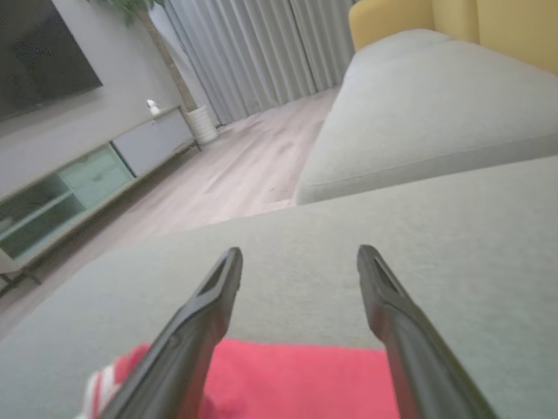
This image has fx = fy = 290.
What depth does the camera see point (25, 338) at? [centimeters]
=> 40.2 centimeters
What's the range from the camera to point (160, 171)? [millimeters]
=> 3055 millimeters
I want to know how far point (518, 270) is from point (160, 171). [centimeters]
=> 321.2 centimeters
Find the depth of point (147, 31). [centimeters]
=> 322.8 centimeters
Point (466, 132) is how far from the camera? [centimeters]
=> 46.4 centimeters
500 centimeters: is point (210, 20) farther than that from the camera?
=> no
